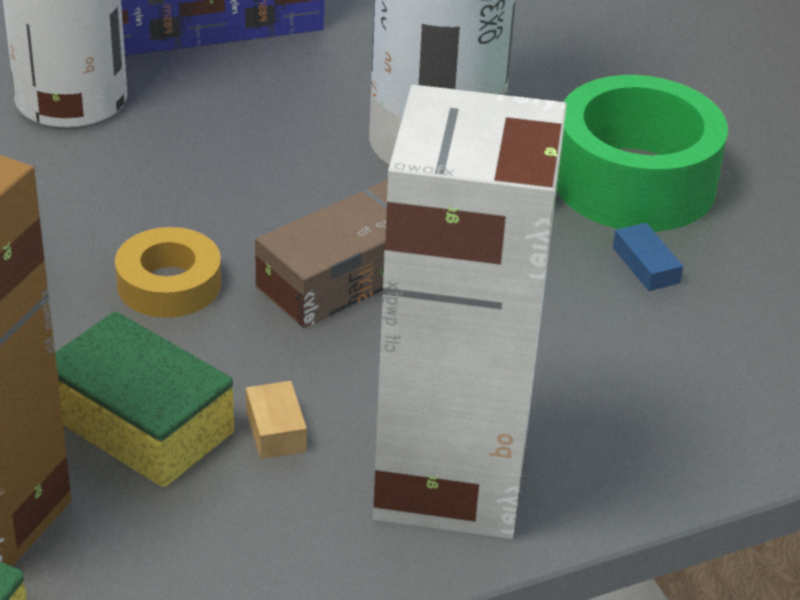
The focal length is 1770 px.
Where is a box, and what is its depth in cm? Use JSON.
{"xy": [462, 305], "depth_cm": 80.2}
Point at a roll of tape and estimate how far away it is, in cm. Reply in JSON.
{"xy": [168, 289], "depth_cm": 100.5}
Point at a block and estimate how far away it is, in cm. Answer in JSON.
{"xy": [276, 419], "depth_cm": 93.0}
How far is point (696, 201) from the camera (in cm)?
109.6
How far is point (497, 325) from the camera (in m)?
0.806
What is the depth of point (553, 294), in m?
1.046
